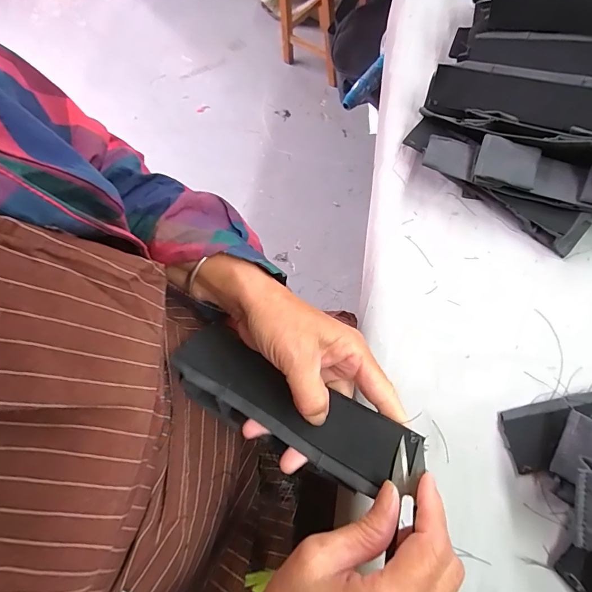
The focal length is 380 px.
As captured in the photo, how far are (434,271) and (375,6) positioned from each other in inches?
37.21

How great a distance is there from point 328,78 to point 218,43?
2.142ft

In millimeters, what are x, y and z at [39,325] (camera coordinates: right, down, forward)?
(-104, 12, 173)

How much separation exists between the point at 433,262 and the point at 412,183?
95 mm

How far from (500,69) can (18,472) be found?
0.453 meters

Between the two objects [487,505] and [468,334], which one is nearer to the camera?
[487,505]

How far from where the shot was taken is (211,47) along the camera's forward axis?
1.826m

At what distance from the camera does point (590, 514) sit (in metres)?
0.206

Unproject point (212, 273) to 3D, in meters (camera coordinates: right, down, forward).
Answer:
(-0.056, -0.016, 0.279)

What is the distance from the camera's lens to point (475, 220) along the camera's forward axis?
35.0 centimetres

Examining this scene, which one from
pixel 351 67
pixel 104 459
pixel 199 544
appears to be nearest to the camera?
pixel 104 459

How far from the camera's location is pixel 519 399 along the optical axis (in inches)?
11.04

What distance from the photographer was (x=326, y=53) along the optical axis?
1476 mm

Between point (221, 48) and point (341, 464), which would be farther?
point (221, 48)

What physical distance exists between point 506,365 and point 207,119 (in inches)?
62.61

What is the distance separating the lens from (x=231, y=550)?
328 millimetres

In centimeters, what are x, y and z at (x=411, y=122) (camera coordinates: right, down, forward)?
(13.3, -19.7, 40.6)

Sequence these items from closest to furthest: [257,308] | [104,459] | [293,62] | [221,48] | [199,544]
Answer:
[104,459]
[257,308]
[199,544]
[293,62]
[221,48]

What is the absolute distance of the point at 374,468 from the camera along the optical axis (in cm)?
22.6

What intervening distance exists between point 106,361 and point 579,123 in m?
0.401

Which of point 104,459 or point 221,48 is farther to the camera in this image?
point 221,48

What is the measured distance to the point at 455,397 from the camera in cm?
29.1

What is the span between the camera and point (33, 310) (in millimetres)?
173
